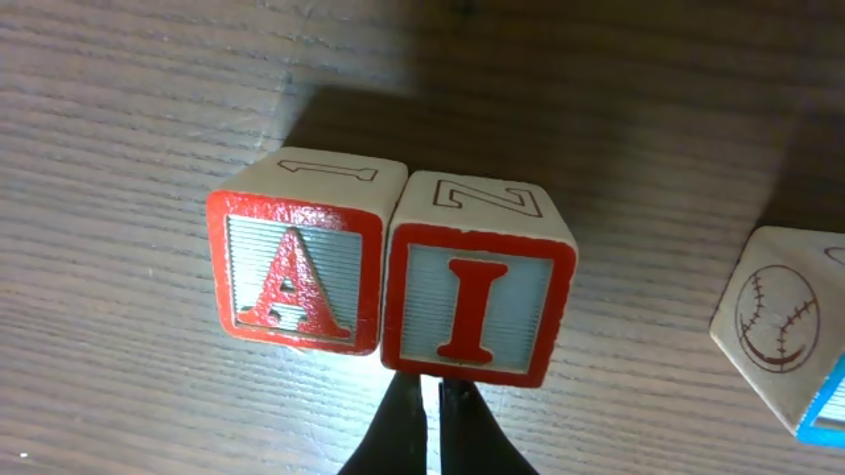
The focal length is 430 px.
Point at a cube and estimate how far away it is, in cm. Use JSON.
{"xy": [779, 321], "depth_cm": 8.1}
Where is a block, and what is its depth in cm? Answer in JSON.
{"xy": [300, 211], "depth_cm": 6.8}
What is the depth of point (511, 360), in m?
0.074
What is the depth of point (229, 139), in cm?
9.5
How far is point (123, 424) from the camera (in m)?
0.138
